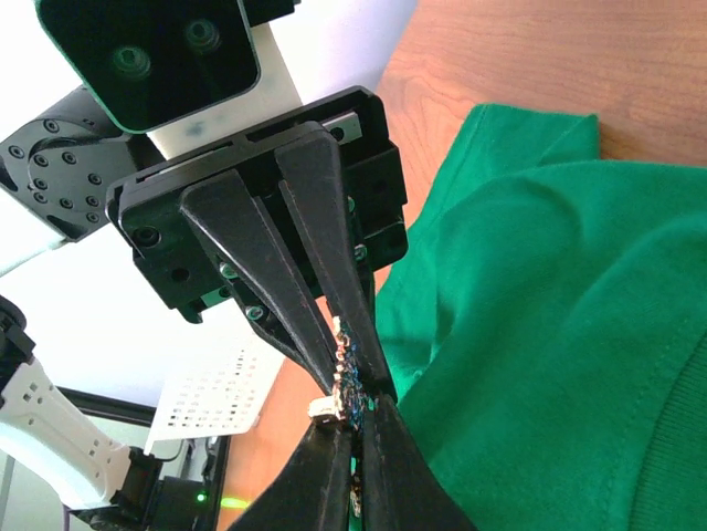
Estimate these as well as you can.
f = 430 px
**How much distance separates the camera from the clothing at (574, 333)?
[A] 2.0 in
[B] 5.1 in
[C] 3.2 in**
B

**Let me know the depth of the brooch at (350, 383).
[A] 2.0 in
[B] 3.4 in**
B

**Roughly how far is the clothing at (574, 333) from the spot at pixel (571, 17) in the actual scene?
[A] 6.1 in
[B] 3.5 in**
A

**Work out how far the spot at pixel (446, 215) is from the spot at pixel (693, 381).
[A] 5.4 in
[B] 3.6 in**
A

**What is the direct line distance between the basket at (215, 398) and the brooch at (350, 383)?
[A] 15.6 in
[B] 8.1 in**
A

